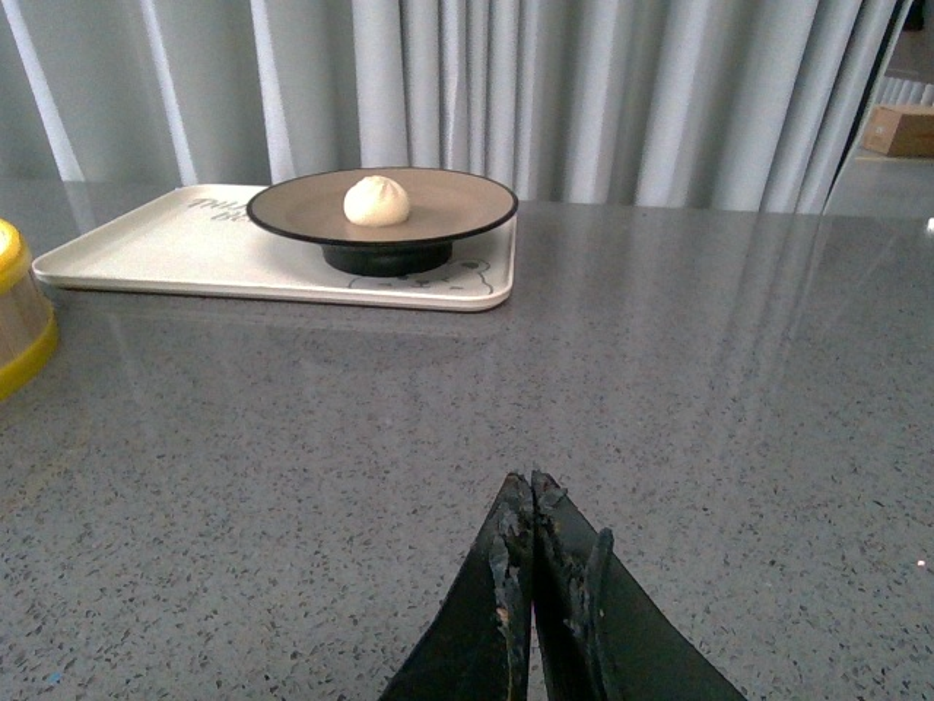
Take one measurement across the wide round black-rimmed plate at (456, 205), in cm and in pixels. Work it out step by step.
Real size ≈ 19.4 cm
Opposite edges: (254, 221), (504, 221)
Size in the image = 504 − 254 = 250 px
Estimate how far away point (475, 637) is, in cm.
6.3
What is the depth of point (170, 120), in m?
0.683
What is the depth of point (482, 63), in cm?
62.4
